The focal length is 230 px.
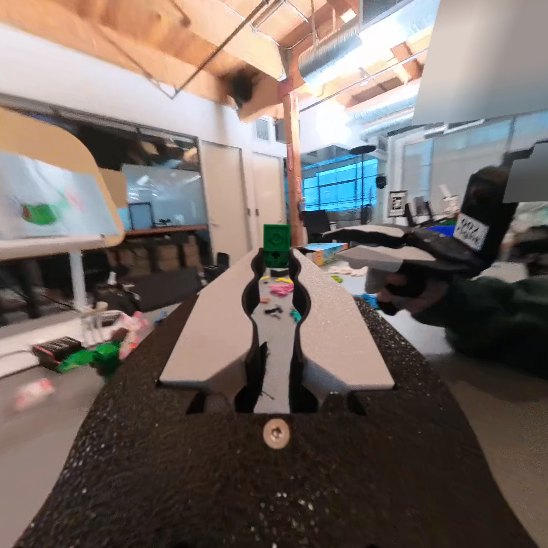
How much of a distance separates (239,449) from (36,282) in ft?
7.912

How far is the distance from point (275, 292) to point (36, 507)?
18.22 inches

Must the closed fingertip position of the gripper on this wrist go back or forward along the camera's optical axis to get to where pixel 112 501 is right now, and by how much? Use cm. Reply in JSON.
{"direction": "back", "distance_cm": 11.2}

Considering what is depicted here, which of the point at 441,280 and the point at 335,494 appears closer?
the point at 335,494

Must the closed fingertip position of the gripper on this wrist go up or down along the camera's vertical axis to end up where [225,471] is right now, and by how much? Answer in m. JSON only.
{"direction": "down", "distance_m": 0.053}

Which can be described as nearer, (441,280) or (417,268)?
(417,268)

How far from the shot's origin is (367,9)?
2.148 m

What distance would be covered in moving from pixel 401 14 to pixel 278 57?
6.616 ft

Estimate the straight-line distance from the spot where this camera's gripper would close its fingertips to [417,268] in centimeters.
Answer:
15.9

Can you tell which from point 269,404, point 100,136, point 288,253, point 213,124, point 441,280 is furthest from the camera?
point 213,124

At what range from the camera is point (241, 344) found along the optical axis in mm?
74

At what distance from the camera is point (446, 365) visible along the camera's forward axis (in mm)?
261

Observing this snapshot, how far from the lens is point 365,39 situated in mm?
2306

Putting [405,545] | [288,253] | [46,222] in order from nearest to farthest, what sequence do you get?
[405,545] → [288,253] → [46,222]

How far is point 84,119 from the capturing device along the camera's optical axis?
3060mm

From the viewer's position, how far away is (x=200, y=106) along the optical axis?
13.239 feet

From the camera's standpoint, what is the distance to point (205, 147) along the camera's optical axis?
4.235 meters

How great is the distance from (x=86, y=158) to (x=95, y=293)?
29.2cm

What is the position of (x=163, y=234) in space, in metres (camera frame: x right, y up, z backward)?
(-0.841, 0.301, -1.748)

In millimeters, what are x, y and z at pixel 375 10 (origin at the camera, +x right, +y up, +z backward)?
(931, 2416, -2110)

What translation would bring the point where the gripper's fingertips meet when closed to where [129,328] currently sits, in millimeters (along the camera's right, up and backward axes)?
(-178, -83, -131)

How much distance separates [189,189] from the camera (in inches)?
162.37

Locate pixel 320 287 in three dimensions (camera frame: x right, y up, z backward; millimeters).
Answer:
(20, -6, -100)

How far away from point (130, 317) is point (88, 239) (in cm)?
21.7

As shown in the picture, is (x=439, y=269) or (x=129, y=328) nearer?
(x=439, y=269)

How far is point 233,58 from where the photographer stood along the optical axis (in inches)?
144.32

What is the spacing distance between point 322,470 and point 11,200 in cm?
49.8
